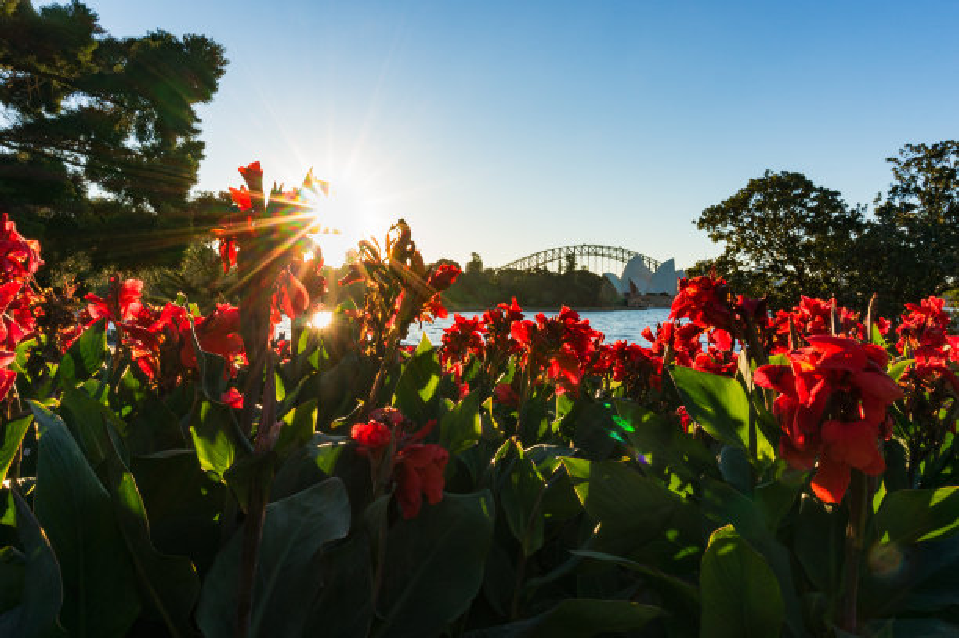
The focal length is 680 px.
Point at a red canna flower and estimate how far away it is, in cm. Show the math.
Location: (832, 409)
Opposite edges: (826, 336), (839, 500)
Size in pixels = √((839 - 826)² + (500 - 336)²) = 165 px
Actual size ≈ 16.8 cm
Distance = focal length × actual size / size in pixels = 680 × 16.8 / 165 = 69.2 cm
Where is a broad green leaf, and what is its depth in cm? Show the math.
Location: (635, 511)
Opposite edges: (563, 464), (698, 552)
Size in pixels = √((698 - 563)² + (552 - 464)²) = 161 px
Actual size ≈ 16.7 cm
Distance = focal length × actual size / size in pixels = 680 × 16.7 / 161 = 70.5 cm
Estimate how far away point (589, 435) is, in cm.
75.5
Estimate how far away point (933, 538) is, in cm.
70.0
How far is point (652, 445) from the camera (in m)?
0.718
